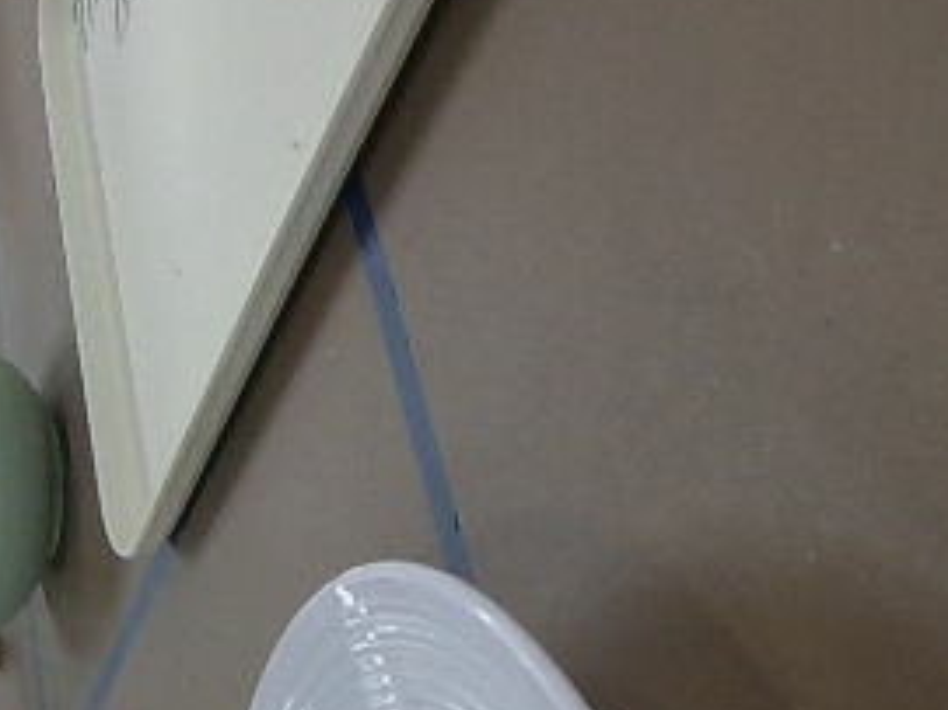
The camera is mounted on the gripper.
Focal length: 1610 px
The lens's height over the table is 14.4 cm.
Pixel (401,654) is 3.1 cm above the table.
